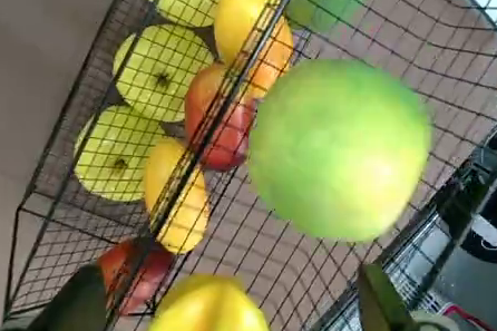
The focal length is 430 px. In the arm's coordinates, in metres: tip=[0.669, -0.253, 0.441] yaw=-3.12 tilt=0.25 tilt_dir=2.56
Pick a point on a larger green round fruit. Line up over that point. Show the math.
Larger green round fruit: at (334, 145)
Where the gripper would land: (196, 117)
Error right in the picture ≈ 0.054 m
Error up in the picture ≈ 0.028 m (as if seen from straight overhead; perspective puts the point's pixel below the landing spot)
Picture right, in the arm's axes = (cos(yaw), sin(yaw)) = (cos(-3.12), sin(-3.12)) = (-1.000, -0.022)
Picture up, in the arm's axes = (-sin(yaw), cos(yaw)) = (0.022, -1.000)
Move = error right × picture right + error up × picture up = 0.054 × (-1.000, -0.022) + 0.028 × (0.022, -1.000) = (-0.053, -0.029) m
Goal = tip + move = (0.669, -0.253) + (-0.053, -0.029) = (0.616, -0.282) m
Length of the move = √((-0.053)² + (-0.029)²) = 0.060 m
Lined up to begin with (within 0.02 m)? 0.060 ≥ 0.02, so no
